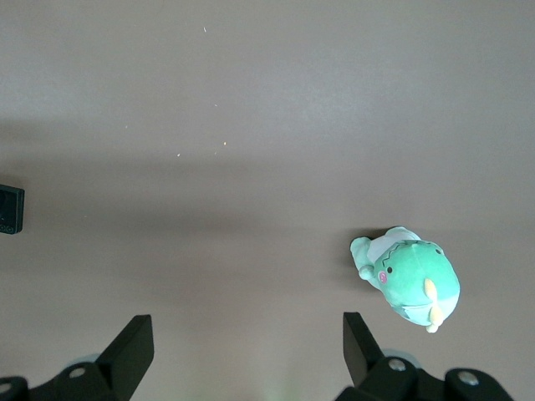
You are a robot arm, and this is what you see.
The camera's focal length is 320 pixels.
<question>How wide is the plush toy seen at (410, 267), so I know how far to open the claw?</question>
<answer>9.7 centimeters.</answer>
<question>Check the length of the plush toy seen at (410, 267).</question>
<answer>15.2 centimeters.</answer>
